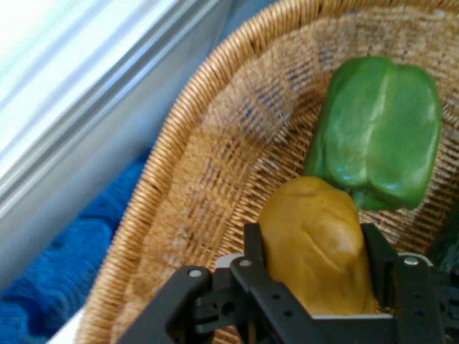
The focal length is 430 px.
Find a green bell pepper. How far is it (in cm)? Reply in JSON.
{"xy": [377, 132], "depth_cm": 22.4}
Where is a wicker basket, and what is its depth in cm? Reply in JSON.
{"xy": [178, 178], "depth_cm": 25.5}
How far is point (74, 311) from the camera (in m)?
0.524
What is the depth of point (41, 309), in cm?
53.7
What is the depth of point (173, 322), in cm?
11.0
